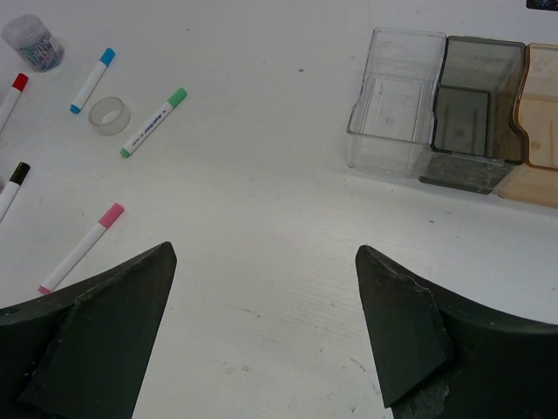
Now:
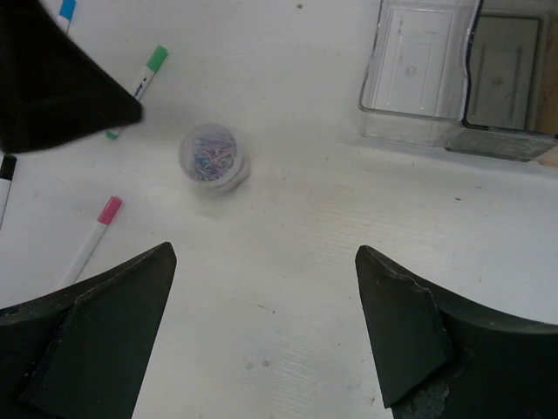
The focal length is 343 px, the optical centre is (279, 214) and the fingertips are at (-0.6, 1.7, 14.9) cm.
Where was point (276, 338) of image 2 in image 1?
[259, 343]
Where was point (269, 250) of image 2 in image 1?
[259, 259]
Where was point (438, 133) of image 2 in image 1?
[413, 161]
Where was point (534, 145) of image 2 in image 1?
[491, 172]
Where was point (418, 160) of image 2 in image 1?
[397, 188]
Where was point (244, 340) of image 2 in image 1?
[226, 343]
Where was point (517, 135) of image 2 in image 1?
[476, 159]
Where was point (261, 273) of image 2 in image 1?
[250, 279]
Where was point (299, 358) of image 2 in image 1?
[280, 364]
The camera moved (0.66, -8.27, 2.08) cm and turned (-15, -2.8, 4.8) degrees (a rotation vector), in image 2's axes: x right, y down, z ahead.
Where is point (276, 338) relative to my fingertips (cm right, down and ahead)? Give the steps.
In image 1: (259, 343)
Lens distortion: small
Corrected for the turn = (259, 343) rotated by (15, 2.8, -4.8) degrees = (283, 248)
Shift in y = 248 − 338 = -90 px
Pixels from centre = 248 − 214 = 34 px
Depth = (focal length × move down − pixels from centre × move ahead) / shift = (343 × (-8.27) − 34 × 2.08) / (-90) = (-2836.61 − 70.72) / (-90) = -2907.33 / (-90) = 32.3 cm
Right of the camera = (x − centre x) × depth / focal length = (276 − 279) × 32.3 / 343 = -0.3 cm
Down from the camera = (y − centre y) × depth / focal length = (338 − 214) × 32.3 / 343 = 11.7 cm
Offset = (right, down, depth) − fingertips = (-0.3, 11.7, 32.3) − (-0.6, 1.7, 14.9) = (0.3, 10.0, 17.4) cm
If I closed now, would that point be between the fingertips? no
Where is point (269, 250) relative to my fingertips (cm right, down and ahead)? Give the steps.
In image 1: (259, 259)
Lens distortion: small
Corrected for the turn = (259, 259) rotated by (15, 2.8, -4.8) degrees = (276, 170)
Shift in y = 170 − 250 = -80 px
Pixels from centre = 170 − 214 = -44 px
Depth = (focal length × move down − pixels from centre × move ahead) / shift = (343 × (-8.27) − (-44) × 2.08) / (-80) = (-2836.61 − (-91.52)) / (-80) = -2745.09 / (-80) = 34.3 cm
Right of the camera = (x − centre x) × depth / focal length = (269 − 279) × 34.3 / 343 = -1.0 cm
Down from the camera = (y − centre y) × depth / focal length = (250 − 214) × 34.3 / 343 = 3.6 cm
Offset = (right, down, depth) − fingertips = (-1.0, 3.6, 34.3) − (-0.6, 1.7, 14.9) = (-0.4, 1.9, 19.4) cm
If I closed now, would that point be between the fingertips? no
